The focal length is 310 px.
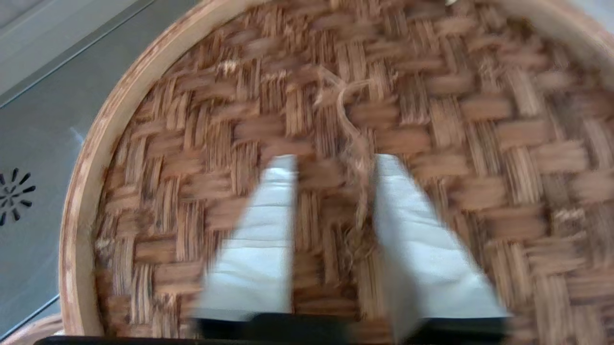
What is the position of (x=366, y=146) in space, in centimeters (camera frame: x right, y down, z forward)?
(2.9, -1.5, 15.1)

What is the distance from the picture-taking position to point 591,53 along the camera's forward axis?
14.9 cm

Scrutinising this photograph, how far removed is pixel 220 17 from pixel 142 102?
0.071m

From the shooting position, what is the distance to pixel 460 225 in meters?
0.135

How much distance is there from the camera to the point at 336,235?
14.2 centimetres

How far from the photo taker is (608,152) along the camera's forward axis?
0.436 feet

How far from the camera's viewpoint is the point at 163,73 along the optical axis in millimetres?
188

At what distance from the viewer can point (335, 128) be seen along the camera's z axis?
15.6 cm

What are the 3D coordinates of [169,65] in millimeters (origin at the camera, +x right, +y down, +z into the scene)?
(-84, -68, 189)

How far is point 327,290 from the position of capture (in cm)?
13.6

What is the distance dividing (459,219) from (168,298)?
13.6 centimetres

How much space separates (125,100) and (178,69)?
1.38 inches

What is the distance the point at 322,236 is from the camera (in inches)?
5.61

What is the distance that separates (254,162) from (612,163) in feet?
0.521

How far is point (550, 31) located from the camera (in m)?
0.157

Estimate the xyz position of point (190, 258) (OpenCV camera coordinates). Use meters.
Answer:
(-0.056, 0.039, 0.147)
